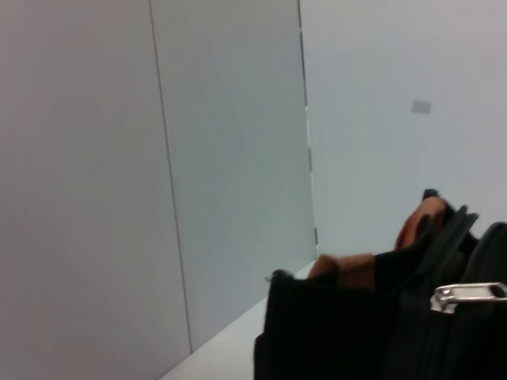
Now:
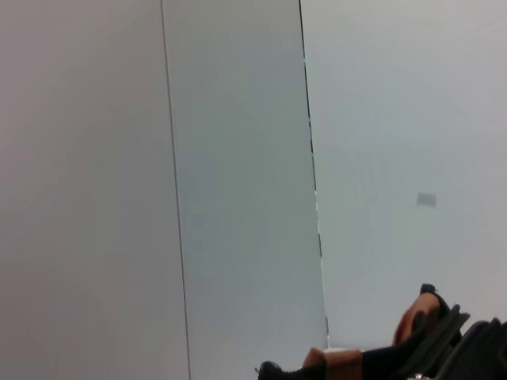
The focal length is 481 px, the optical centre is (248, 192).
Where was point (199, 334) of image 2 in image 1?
[193, 252]
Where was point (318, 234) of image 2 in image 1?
[309, 148]
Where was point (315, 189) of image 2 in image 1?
[306, 104]
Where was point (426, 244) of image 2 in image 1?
[420, 153]
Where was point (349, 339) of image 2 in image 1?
[341, 250]
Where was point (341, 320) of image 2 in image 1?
[332, 233]
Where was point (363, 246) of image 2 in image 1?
[355, 159]
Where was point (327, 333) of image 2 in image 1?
[316, 243]
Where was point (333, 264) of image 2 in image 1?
[324, 179]
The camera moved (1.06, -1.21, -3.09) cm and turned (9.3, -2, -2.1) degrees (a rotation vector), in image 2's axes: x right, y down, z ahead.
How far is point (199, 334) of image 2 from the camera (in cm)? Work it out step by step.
Match in image 1: (193, 252)
Lens distortion: small
Corrected for the turn = (193, 252) rotated by (-9.3, 2, 2.1) degrees = (205, 331)
Parallax in x = 205 - 199 = 6 px, too small to triangulate
Depth ≈ 61.7 cm
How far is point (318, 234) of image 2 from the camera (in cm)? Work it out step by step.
Match in image 1: (309, 148)
Lens distortion: small
Corrected for the turn = (309, 148) rotated by (-9.3, 2, 2.1) degrees = (326, 229)
Parallax in x = 326 - 318 = 8 px, too small to triangulate
Depth ≈ 91.9 cm
